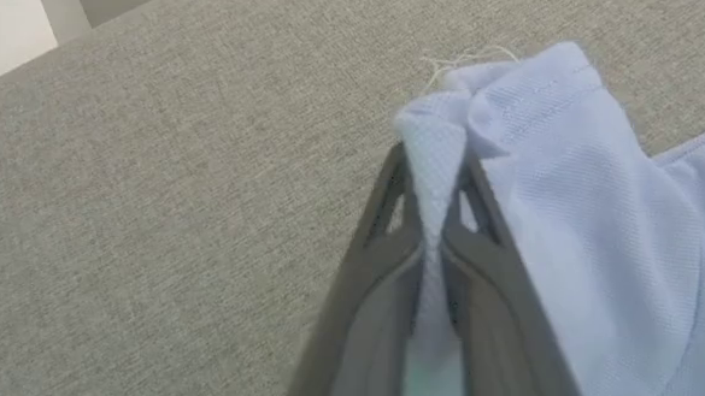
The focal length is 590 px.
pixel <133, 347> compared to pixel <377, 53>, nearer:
Pixel <133, 347>
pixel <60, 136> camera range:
220 mm
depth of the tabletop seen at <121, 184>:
205 mm
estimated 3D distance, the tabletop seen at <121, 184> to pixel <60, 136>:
37 mm
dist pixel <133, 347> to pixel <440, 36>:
143 mm
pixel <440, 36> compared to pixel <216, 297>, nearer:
Pixel <216, 297>
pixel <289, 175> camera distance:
196 mm
